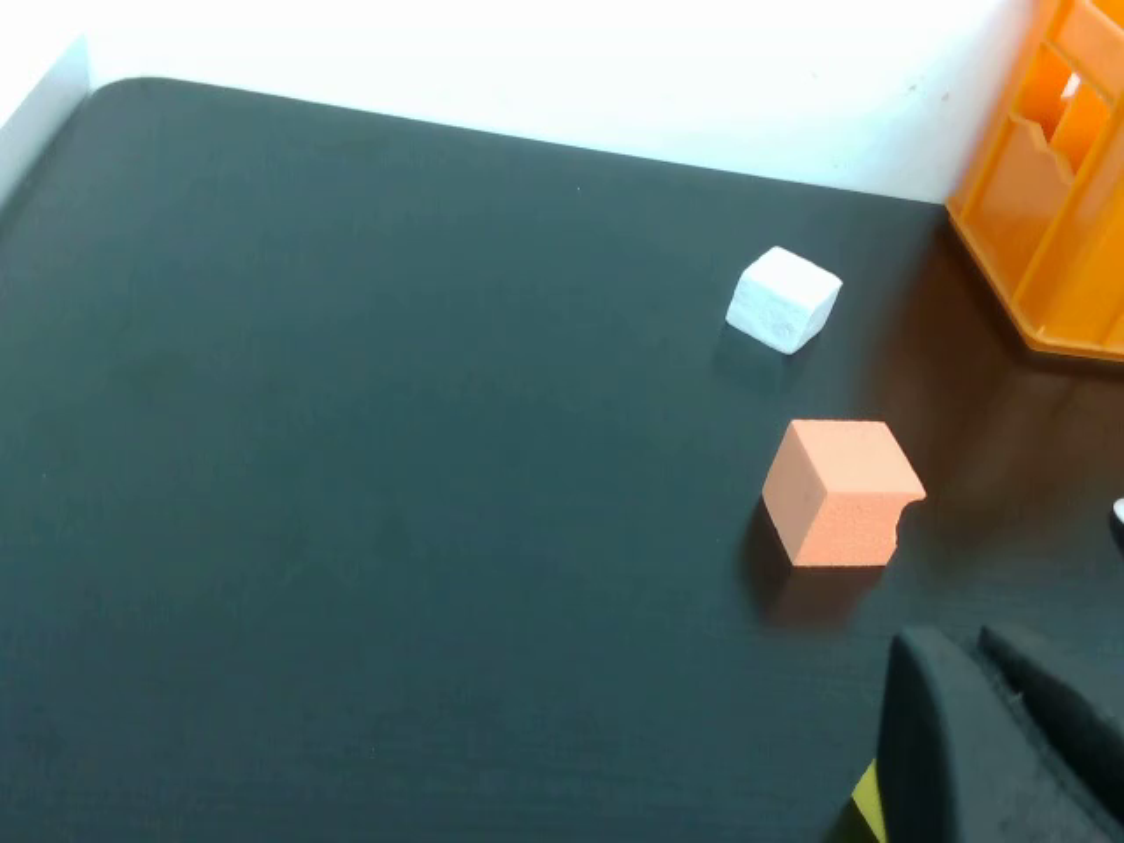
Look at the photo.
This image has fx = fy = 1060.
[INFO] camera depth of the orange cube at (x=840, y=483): 34.9cm
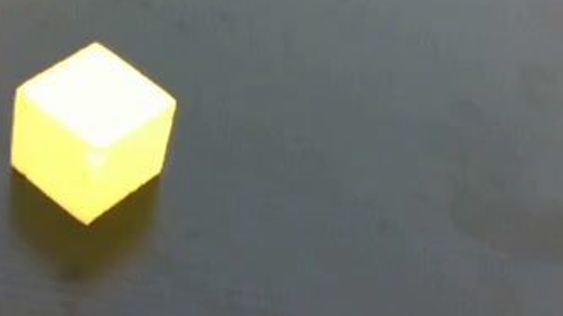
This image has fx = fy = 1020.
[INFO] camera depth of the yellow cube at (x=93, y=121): 31.6cm
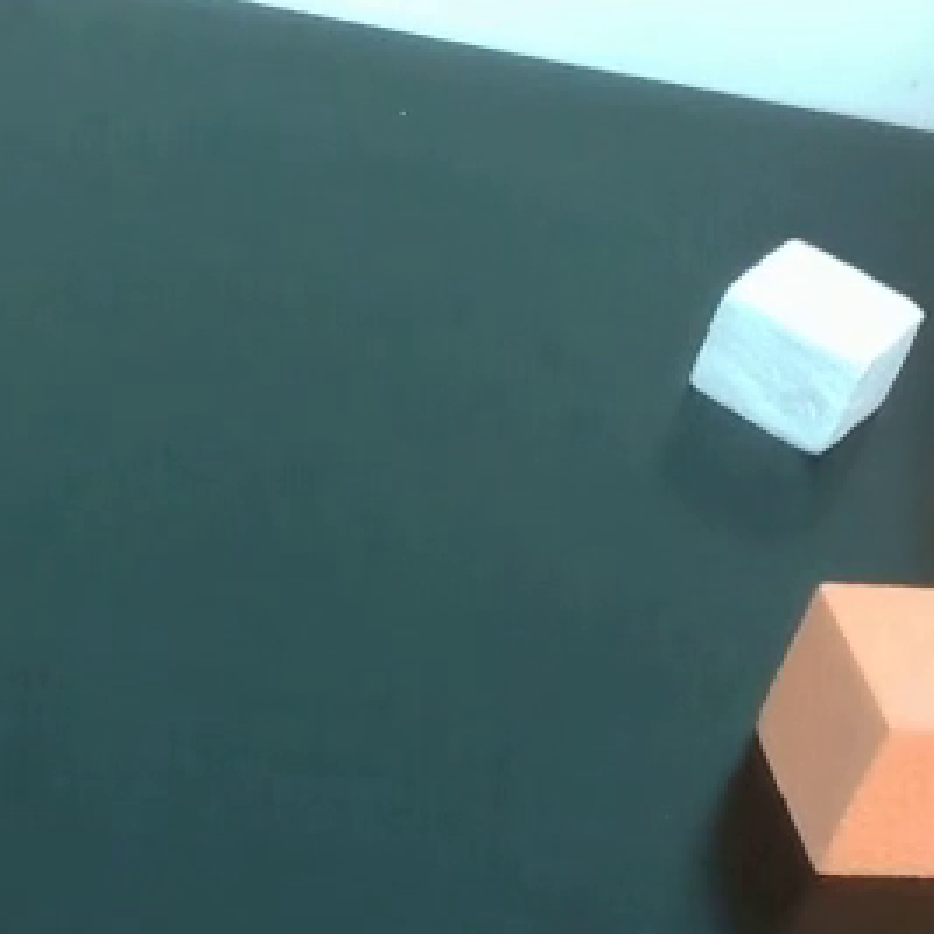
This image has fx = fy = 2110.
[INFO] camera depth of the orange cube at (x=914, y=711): 34.9cm
